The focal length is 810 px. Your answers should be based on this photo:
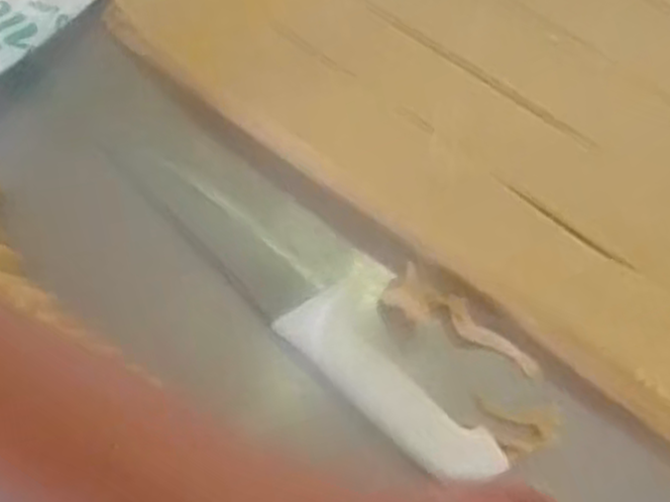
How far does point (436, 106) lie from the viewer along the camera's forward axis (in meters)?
0.474

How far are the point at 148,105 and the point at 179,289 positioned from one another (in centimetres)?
12.2

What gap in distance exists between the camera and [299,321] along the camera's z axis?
451 millimetres

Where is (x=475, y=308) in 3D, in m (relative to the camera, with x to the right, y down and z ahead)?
(0.080, 0.033, 0.462)

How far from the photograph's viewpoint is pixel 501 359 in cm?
45.7

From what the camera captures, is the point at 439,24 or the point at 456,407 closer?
the point at 456,407

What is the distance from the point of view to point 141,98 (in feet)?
1.594

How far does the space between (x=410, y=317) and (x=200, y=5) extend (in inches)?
9.23

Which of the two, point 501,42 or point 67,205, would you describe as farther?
point 501,42

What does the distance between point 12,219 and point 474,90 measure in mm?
278

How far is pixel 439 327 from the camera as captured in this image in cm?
45.9

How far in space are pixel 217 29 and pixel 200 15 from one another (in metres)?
0.016

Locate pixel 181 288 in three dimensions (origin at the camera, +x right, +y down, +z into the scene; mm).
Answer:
(-84, 21, 437)

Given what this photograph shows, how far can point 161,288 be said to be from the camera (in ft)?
1.423

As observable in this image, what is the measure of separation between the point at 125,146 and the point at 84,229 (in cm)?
5.6

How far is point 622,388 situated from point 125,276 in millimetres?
276

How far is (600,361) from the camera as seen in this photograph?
1.475 feet

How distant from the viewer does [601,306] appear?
453 mm

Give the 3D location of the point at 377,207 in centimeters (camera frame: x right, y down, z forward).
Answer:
(2.5, -2.5, 47.0)

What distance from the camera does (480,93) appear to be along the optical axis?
482 mm
